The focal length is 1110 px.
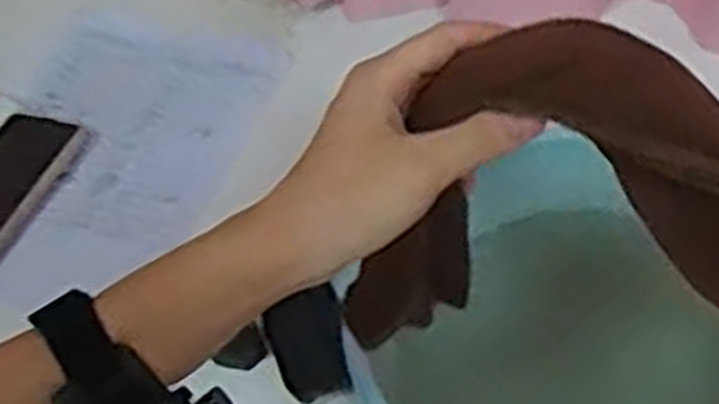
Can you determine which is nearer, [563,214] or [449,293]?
[449,293]

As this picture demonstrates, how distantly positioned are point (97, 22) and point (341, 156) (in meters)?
0.591

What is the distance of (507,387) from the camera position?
2.283ft

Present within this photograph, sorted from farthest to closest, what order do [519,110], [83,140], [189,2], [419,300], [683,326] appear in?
[189,2] > [83,140] > [683,326] > [419,300] > [519,110]

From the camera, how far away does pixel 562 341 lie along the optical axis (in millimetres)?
705

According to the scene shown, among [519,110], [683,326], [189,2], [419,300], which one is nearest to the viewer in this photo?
[519,110]

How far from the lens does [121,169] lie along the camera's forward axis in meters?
0.868

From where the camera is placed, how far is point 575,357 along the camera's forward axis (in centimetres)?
70.2

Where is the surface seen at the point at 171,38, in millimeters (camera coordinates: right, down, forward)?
(-158, -138, 972)

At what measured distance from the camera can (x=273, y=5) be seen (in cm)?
97.3

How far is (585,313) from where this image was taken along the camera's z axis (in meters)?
0.708

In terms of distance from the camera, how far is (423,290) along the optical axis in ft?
1.723

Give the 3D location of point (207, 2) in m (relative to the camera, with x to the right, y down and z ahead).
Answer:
(-0.130, -0.172, 0.991)

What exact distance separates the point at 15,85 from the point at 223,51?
0.169 m

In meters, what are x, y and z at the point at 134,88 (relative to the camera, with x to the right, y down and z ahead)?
(-0.180, -0.091, 0.931)

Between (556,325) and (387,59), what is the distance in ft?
1.007

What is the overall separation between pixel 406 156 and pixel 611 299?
308 millimetres

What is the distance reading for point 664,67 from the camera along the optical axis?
0.423 meters

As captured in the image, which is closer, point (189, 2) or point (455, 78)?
point (455, 78)

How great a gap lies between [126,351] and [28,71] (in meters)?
0.570

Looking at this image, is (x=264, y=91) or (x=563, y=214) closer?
(x=563, y=214)

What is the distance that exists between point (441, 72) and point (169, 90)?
1.638 feet

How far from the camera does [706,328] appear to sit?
0.698 metres
